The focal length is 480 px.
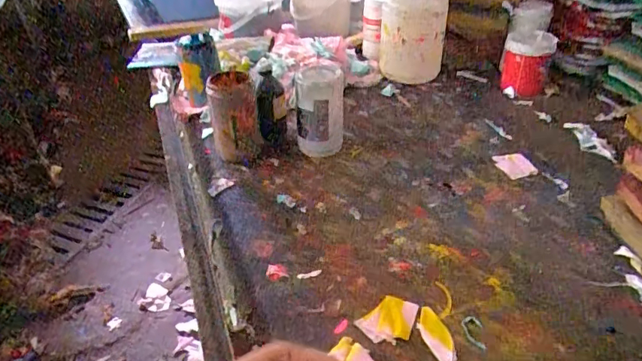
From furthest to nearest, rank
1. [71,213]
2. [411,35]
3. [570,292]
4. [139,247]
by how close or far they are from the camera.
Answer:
[71,213], [139,247], [411,35], [570,292]

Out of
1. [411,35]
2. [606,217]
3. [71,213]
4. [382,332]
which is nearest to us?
[382,332]

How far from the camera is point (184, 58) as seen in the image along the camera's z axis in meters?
1.073

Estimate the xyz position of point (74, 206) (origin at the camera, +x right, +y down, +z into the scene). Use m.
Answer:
(-1.140, 0.120, 2.230)

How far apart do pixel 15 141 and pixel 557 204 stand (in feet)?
7.902

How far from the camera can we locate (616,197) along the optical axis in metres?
0.781

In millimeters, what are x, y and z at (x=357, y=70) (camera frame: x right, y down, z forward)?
(96, -291, 1273)

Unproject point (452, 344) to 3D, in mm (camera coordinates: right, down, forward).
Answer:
(168, 210, 615)

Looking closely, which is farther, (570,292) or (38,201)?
(38,201)

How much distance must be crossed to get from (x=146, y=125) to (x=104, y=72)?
0.364 meters

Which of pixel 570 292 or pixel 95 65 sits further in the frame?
pixel 95 65

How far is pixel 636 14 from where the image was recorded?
103.2 centimetres

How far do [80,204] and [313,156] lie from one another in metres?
1.676

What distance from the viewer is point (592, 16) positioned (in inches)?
42.37

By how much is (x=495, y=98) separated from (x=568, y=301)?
27.14 inches

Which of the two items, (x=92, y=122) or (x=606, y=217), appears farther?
(x=92, y=122)

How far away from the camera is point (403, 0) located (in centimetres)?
103.2

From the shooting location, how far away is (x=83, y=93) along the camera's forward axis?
2.509 metres

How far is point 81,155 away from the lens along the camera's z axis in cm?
233.9

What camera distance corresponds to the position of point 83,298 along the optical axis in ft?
6.108

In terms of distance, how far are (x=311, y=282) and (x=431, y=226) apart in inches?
9.81

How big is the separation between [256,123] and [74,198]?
1716 mm

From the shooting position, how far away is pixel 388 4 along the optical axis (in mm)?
1082
